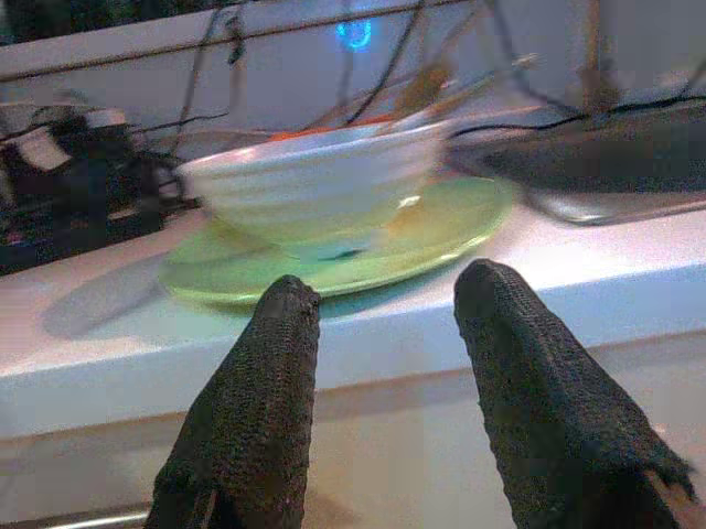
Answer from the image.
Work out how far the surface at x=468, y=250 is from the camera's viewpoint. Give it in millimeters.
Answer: 206 millimeters
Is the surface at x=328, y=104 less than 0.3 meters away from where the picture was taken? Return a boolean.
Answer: false
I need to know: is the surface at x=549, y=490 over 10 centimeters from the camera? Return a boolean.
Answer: false
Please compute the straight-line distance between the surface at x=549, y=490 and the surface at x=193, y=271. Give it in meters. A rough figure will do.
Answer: 0.21 meters
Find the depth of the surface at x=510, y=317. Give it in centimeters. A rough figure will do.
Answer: 8 centimeters
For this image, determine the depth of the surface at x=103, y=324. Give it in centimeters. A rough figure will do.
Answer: 21 centimeters
